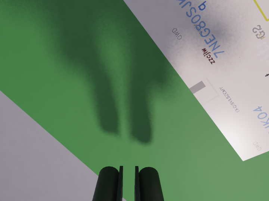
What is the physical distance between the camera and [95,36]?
10.2cm

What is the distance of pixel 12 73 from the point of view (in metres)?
0.123

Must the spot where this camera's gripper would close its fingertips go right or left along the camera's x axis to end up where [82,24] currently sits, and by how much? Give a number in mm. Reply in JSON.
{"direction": "left", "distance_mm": 23}

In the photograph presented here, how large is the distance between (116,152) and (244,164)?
72 mm

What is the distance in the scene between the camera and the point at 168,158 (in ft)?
0.393

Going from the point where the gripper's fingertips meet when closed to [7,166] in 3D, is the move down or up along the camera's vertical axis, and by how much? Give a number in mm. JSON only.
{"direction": "down", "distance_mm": 362}

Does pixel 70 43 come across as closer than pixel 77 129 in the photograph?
Yes

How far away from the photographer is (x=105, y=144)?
127 millimetres

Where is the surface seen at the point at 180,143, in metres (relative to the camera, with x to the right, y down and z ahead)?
(0.026, 0.024, 0.114)

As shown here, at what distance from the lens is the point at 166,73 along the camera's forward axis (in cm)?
10.1

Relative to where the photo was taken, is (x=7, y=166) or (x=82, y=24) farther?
(x=7, y=166)

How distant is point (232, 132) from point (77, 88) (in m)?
0.086

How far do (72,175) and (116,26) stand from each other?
1.190m

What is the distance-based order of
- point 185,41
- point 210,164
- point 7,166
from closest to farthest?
point 185,41, point 210,164, point 7,166

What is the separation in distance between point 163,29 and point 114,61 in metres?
0.029

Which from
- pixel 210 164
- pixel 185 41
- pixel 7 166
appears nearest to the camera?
pixel 185 41

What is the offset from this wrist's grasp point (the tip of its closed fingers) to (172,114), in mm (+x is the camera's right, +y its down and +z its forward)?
(23, -33, 5)

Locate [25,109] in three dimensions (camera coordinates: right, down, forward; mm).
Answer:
(-71, 6, 132)

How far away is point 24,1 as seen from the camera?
10.4cm

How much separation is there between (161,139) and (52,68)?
73 mm

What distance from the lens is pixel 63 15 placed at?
10.2 centimetres

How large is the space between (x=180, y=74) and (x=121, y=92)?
3.2cm

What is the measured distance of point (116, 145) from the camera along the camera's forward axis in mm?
126

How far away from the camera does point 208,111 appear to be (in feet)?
0.337

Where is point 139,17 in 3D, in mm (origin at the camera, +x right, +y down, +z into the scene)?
(2, -38, 93)

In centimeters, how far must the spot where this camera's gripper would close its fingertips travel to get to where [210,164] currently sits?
4.7
